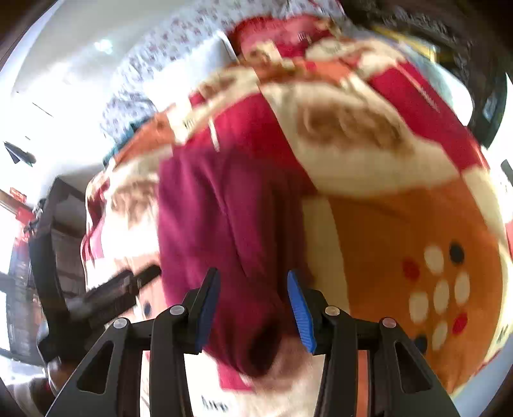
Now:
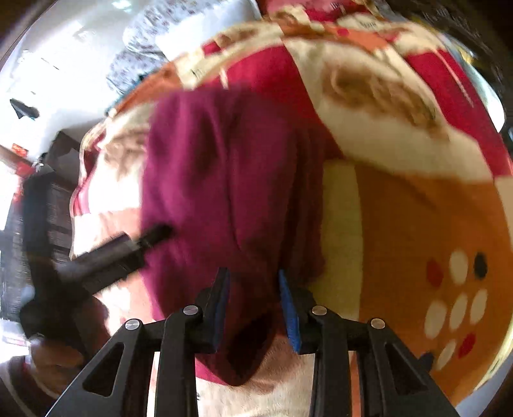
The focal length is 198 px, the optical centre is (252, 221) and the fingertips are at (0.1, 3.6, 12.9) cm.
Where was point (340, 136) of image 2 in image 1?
[314, 173]
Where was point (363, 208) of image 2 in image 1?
[339, 230]
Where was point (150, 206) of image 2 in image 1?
[168, 251]
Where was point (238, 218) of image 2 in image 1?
[239, 252]
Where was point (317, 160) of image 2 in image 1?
[294, 201]
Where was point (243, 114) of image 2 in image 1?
[231, 170]
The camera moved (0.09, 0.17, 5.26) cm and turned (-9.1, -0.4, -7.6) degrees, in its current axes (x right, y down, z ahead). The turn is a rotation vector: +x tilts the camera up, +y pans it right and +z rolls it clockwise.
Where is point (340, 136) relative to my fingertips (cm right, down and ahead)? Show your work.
Same point in image 1: (314, 173)
Lens distortion: too large to triangulate
Estimated depth: about 17.7 cm
Right of the camera: about 9.1 cm
Down from the camera: about -8.8 cm
Offset = (right, down, depth) - fingertips = (9.1, -8.8, 17.7) - (0.1, 3.6, 12.9) = (9.0, -12.4, 4.8) cm
Would closing now pinch that exact spot? no
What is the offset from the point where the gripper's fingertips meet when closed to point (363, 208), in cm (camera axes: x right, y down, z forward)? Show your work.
Same point in image 1: (339, 230)
Lens distortion: too large to triangulate
Estimated depth: about 15.8 cm
Right of the camera: about 10.0 cm
Down from the camera: about -1.2 cm
Offset = (right, down, depth) - fingertips = (10.0, -1.2, 15.8) - (0.1, 3.6, 12.9) = (9.9, -4.8, 2.9) cm
Would closing now pinch that exact spot? no
